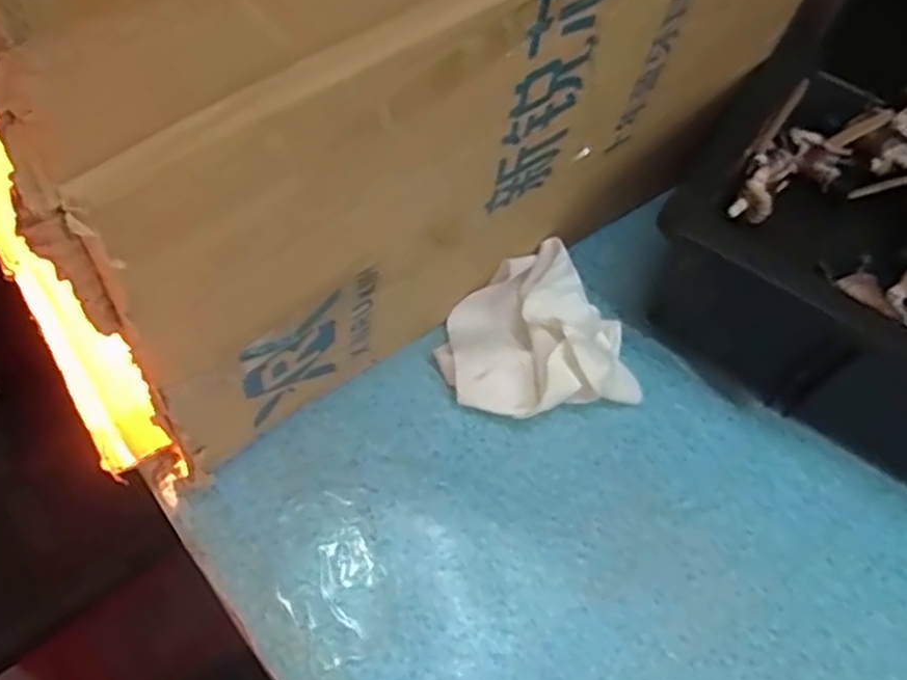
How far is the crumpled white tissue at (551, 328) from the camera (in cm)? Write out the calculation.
Edges: (434, 351), (620, 351)
Real size ≈ 9.9 cm
Apparent size = 620 - 434 = 186 px
Focal length ≈ 780 px
Depth = focal length · real size / apparent size = 780 · 9.9 / 186 = 41.5 cm
